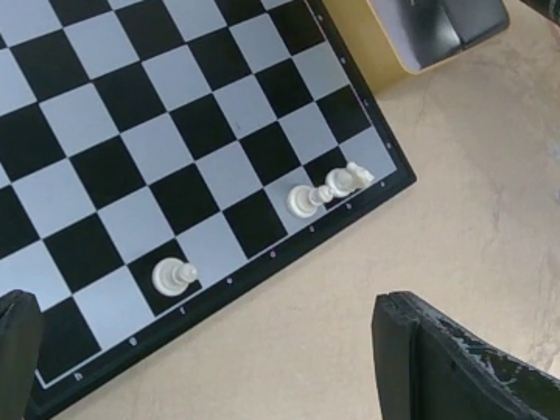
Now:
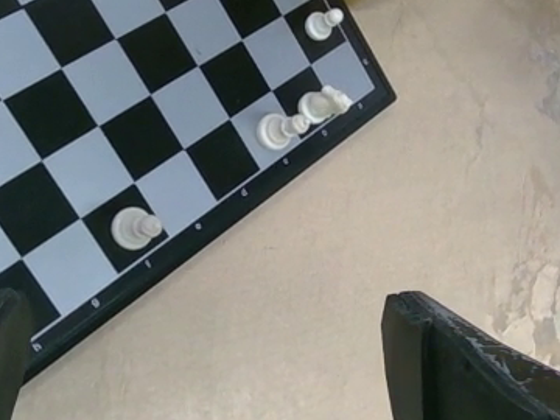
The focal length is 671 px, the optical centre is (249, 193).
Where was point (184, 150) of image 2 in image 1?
[221, 211]
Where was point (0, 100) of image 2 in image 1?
[66, 157]
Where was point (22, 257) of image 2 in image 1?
[72, 294]
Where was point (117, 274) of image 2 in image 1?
[154, 317]
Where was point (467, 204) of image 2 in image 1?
[483, 283]
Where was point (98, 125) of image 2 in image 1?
[147, 184]
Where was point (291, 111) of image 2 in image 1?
[318, 183]
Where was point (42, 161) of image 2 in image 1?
[97, 211]
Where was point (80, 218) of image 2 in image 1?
[125, 264]
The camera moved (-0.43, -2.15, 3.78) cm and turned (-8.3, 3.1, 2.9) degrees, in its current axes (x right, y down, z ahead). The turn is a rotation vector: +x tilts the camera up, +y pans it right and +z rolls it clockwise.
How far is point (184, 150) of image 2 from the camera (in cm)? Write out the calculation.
In image 1: (221, 211)
Lens distortion: small
With the camera's turn undone = (221, 211) rotated by (8.3, -3.1, -2.9) degrees = (183, 116)
Parallax in y = 116 − 150 = -34 px
Pixels from centre = 116 − 193 = -77 px
Depth = (focal length × move down − pixels from centre × move ahead) ÷ parallax = (671 × (-2.15) − (-77) × 3.78) ÷ (-34) = (-1442.65 − (-291.06)) ÷ (-34) = -1151.59 ÷ (-34) = 33.9 cm
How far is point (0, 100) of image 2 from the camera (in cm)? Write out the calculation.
In image 1: (66, 157)
Lens distortion: small
With the camera's turn undone = (66, 157) rotated by (8.3, -3.1, -2.9) degrees = (19, 67)
Parallax in y = 67 − 100 = -33 px
Pixels from centre = 67 − 193 = -126 px
Depth = (focal length × move down − pixels from centre × move ahead) ÷ parallax = (671 × (-2.15) − (-126) × 3.78) ÷ (-33) = (-1442.65 − (-476.28)) ÷ (-33) = -966.37 ÷ (-33) = 29.3 cm
